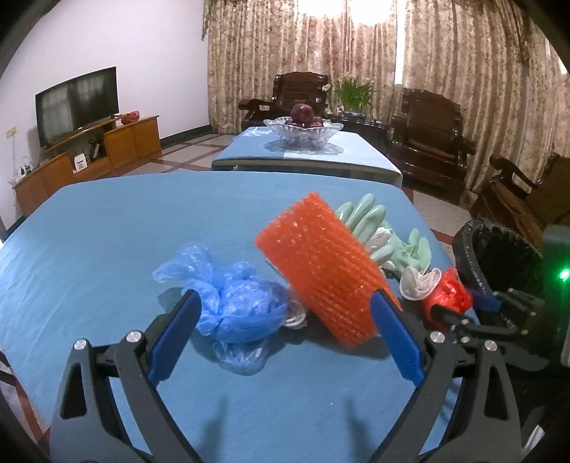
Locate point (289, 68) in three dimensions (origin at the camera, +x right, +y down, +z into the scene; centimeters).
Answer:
(3.7, -223.5, 234.1)

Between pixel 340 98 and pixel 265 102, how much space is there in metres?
0.952

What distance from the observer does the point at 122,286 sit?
0.716 ft

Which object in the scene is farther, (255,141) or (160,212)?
(255,141)

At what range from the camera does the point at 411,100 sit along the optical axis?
5.908ft

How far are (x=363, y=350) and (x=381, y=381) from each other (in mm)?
36

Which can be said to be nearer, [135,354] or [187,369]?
[135,354]

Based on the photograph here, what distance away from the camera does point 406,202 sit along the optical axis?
413mm

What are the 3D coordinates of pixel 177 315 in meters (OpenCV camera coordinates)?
(-0.047, 0.035, 0.082)

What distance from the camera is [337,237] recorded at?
0.162 meters

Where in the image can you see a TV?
(77, 103)

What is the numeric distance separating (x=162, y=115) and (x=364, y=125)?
9.161 feet

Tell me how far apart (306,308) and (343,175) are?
1.616 ft

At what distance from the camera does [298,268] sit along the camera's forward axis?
0.174 meters

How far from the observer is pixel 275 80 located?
236.9 cm

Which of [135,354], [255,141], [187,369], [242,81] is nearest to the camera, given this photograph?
[135,354]

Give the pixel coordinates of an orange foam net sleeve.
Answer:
(321,267)

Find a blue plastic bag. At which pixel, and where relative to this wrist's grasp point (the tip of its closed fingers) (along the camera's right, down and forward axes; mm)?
[235,310], offset (-40, 26, 33)

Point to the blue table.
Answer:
(107, 228)

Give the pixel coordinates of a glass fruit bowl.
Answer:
(303, 132)

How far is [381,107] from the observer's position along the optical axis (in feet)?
6.913

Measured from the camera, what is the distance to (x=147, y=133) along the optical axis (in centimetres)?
213.9
